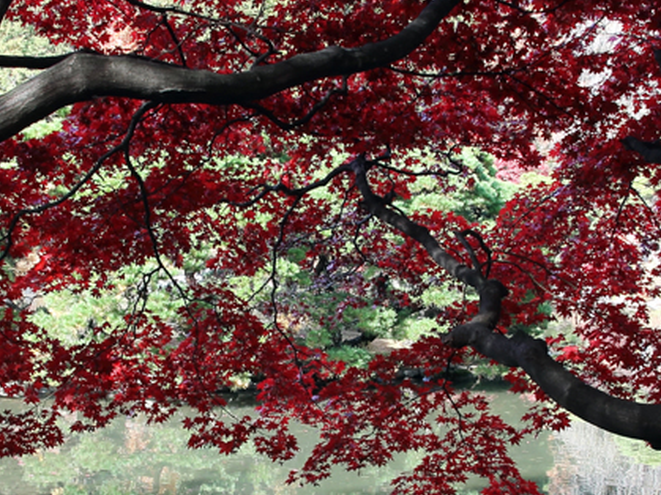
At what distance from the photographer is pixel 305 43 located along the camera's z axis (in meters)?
4.04

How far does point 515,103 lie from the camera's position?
466 cm

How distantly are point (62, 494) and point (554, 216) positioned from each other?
220 inches

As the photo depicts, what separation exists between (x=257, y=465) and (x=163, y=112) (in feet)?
22.6

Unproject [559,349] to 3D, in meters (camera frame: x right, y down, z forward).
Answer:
(2.27, 1.02, 9.69)

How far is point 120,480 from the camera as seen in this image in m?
9.96

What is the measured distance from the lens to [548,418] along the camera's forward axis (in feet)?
23.1

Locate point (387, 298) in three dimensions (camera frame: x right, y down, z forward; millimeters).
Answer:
(713, 662, 12339)

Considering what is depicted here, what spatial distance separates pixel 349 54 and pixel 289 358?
3.81 m

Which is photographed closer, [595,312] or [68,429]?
[595,312]

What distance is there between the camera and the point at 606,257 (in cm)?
743

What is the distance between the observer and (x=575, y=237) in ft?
25.3

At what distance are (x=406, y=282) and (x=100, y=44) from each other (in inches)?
256

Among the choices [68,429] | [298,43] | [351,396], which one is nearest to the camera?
[298,43]

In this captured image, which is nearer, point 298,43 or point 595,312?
point 298,43

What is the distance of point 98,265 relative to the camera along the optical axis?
16.6ft

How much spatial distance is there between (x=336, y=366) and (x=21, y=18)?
9.32ft

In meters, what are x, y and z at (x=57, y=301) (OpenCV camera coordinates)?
(-3.50, 0.70, 12.33)

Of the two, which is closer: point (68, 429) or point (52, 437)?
point (52, 437)

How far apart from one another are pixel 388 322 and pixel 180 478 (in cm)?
362

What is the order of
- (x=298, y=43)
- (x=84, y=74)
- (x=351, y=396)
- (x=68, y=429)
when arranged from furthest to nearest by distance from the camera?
1. (x=68, y=429)
2. (x=351, y=396)
3. (x=298, y=43)
4. (x=84, y=74)

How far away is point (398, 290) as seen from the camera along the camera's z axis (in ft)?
39.8

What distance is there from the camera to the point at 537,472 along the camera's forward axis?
1054 centimetres
